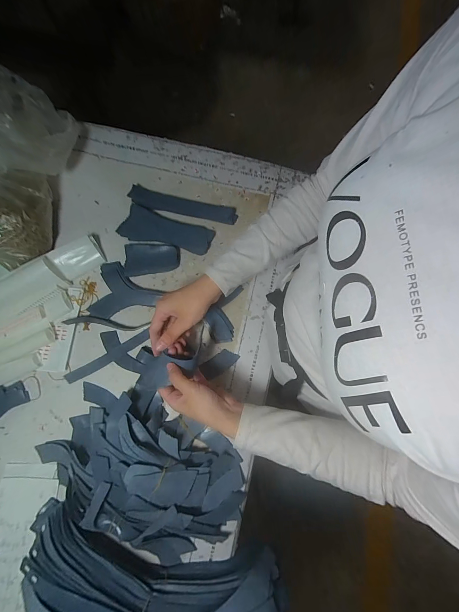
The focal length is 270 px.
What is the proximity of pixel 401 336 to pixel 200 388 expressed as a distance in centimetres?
24.3

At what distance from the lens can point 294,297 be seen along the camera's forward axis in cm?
33.1

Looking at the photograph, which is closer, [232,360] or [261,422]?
[261,422]

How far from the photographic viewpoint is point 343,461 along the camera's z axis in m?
0.309

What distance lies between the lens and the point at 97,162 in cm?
53.6

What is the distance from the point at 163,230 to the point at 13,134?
0.246 metres

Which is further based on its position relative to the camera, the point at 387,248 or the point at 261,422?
the point at 261,422

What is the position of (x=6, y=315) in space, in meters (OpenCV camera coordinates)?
(-0.371, 0.016, 0.443)

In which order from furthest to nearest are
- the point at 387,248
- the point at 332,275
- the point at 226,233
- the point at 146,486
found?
the point at 226,233 > the point at 146,486 > the point at 332,275 > the point at 387,248

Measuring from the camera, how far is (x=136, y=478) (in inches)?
14.48

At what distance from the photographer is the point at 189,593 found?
354 millimetres

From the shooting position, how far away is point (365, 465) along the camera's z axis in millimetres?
303

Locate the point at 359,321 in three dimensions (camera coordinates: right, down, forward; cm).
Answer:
(9.1, 1.1, 18.7)

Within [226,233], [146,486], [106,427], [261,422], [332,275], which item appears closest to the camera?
[332,275]

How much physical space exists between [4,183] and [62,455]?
0.445m

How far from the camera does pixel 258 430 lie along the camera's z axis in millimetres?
327

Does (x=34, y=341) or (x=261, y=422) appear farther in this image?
(x=34, y=341)

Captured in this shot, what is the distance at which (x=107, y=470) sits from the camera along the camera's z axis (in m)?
0.382

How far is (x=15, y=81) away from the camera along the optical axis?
49.1 centimetres

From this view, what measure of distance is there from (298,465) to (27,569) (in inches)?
14.33

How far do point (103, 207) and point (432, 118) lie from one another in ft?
1.720

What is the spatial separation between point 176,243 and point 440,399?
449 mm

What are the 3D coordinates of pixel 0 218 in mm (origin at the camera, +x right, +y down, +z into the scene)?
(-351, -133, 409)
